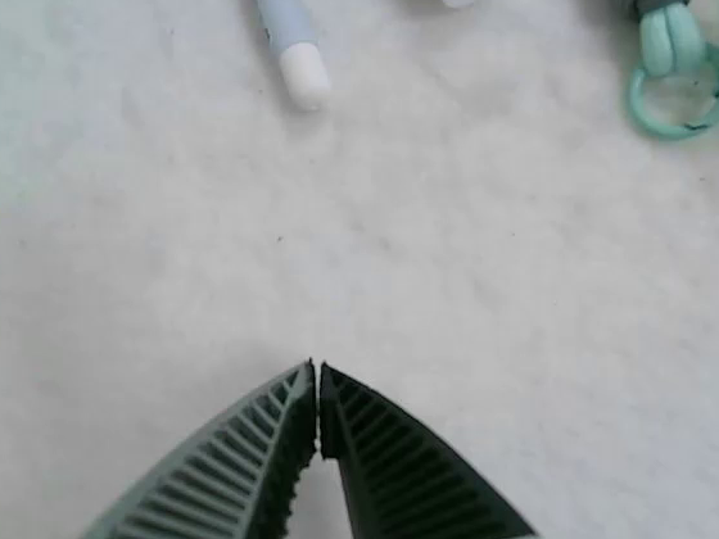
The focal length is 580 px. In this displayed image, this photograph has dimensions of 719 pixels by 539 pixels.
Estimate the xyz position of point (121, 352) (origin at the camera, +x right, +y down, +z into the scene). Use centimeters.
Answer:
(-7.5, 2.6, 18.3)

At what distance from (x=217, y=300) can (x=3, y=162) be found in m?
0.094

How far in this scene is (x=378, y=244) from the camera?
0.178 meters

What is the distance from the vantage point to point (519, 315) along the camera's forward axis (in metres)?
0.171

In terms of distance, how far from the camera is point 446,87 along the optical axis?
184 mm

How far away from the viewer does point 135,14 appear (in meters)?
0.200

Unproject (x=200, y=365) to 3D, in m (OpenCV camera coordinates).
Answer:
(-0.049, 0.029, 0.178)

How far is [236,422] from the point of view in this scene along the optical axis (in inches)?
4.27

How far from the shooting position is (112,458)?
179 millimetres

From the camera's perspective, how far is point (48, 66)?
20.4 cm

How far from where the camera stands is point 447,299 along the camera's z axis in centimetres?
17.3

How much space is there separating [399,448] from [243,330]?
8.8 centimetres

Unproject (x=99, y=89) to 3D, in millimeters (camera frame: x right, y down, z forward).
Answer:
(-89, -62, 199)

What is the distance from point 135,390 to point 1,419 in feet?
0.158

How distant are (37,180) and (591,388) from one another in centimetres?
19.0

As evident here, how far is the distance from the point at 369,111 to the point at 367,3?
37 mm

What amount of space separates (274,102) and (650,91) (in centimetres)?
11.7

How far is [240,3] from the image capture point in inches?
7.63
